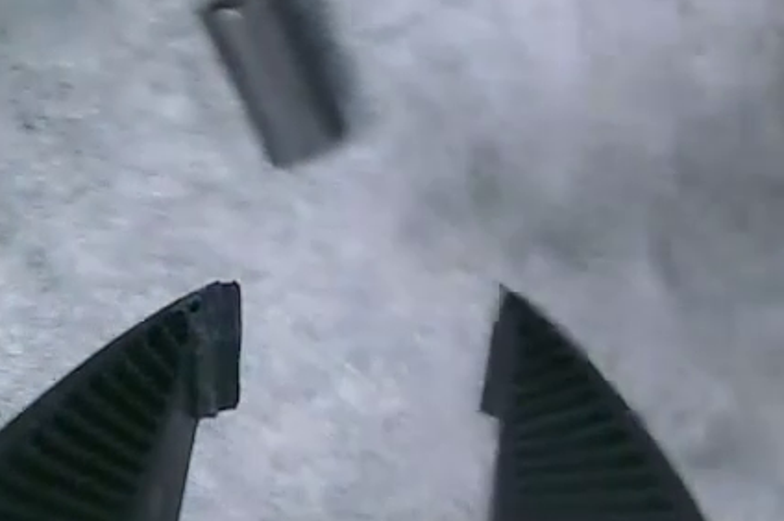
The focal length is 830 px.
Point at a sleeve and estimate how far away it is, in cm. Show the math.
Location: (278, 71)
Endpoints: (236, 88), (337, 41)
Size in pixels = sqrt((337 - 236)**2 + (88 - 41)**2) = 111 px
Physical size ~ 2.3 cm
Depth = focal length * physical size / size in pixels = 830 * 2.3 / 111 = 17.2 cm
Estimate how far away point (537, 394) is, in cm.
10.4
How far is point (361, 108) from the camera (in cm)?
17.5
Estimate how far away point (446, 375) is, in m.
0.209
